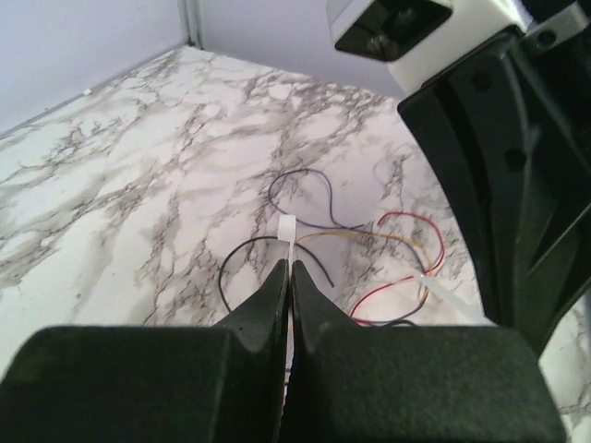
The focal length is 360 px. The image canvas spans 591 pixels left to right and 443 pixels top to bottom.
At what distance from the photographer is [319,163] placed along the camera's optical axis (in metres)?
0.475

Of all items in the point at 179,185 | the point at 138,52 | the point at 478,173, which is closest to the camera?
the point at 478,173

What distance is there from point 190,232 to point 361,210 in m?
0.192

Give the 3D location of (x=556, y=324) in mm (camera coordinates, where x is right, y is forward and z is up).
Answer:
(105, 144, -41)

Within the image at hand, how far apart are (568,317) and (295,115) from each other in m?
0.421

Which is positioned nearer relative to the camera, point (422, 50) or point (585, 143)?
point (585, 143)

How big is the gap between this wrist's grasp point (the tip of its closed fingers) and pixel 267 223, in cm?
24.8

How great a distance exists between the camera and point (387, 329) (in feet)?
0.113

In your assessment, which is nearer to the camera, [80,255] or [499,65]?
[499,65]

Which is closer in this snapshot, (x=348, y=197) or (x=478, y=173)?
(x=478, y=173)

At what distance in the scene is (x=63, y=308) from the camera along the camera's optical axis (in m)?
0.313

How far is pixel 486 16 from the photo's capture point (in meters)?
0.147

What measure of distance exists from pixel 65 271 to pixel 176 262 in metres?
0.103

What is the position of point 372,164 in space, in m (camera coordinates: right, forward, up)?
(0.102, 0.479, 0.077)

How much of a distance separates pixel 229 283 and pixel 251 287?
0.021 meters

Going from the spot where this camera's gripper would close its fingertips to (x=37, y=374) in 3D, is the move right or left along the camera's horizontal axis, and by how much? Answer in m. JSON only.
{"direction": "left", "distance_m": 0.016}

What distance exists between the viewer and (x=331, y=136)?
0.522 meters

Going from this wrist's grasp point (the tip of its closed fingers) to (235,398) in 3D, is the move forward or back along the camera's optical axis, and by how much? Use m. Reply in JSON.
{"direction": "back", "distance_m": 0.110}

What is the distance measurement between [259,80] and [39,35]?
329 millimetres

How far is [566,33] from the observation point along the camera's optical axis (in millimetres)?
131

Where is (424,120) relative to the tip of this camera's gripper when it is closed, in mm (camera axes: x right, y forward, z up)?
(65, 16, 65)

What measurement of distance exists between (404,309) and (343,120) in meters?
0.325

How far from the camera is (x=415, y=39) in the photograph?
171mm

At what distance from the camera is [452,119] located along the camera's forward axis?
0.157 m

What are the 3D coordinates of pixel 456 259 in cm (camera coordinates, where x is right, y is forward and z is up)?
(16.8, 37.4, -3.9)

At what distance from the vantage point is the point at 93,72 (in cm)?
61.7

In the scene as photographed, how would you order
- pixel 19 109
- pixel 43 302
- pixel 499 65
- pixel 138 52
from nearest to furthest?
pixel 499 65 → pixel 43 302 → pixel 19 109 → pixel 138 52
